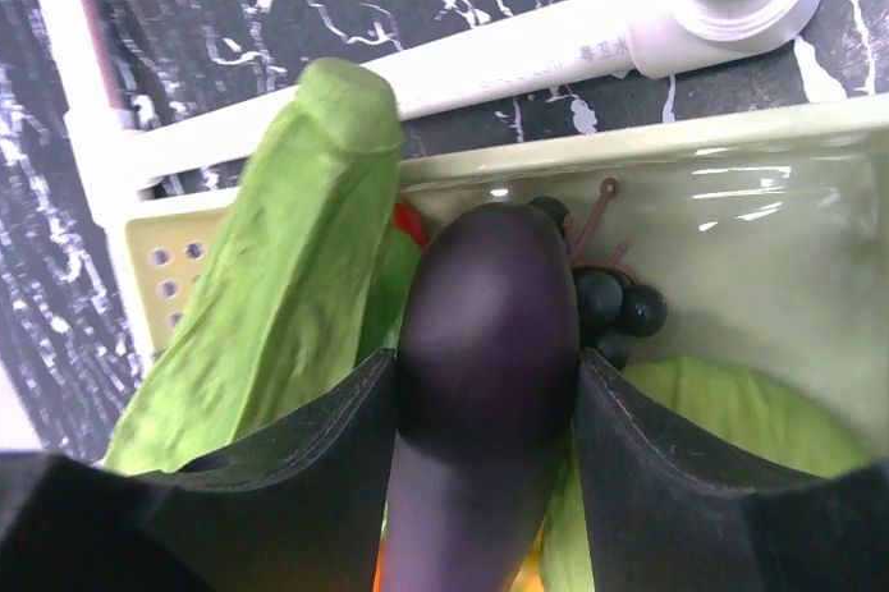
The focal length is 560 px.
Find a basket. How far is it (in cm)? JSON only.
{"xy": [837, 272], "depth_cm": 16.9}
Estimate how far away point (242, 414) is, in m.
0.14
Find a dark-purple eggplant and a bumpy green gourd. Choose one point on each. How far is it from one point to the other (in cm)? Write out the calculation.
Dark-purple eggplant: at (490, 322), depth ≈ 12.1 cm
Bumpy green gourd: at (260, 352), depth ≈ 13.3 cm
Difference in the image plane ≈ 5.6 cm
Depth difference = 13.3 − 12.1 = 1.2 cm
Total distance = √(difference in the image plane² + depth difference²) = √(5.6² + 1.2²) = 5.7 cm
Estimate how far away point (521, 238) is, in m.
0.13
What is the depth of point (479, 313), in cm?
12.1
